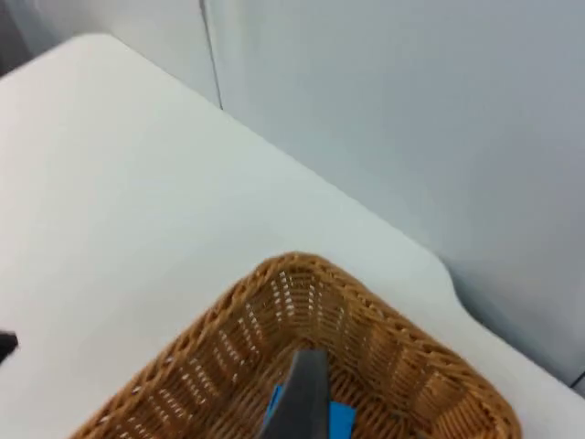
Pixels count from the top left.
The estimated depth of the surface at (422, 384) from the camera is 0.357 m.
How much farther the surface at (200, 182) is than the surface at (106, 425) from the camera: 0.187 m.
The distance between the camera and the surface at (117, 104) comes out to 0.575 m.
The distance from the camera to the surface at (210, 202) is 0.498 m.
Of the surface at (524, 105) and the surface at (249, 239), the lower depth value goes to the surface at (524, 105).
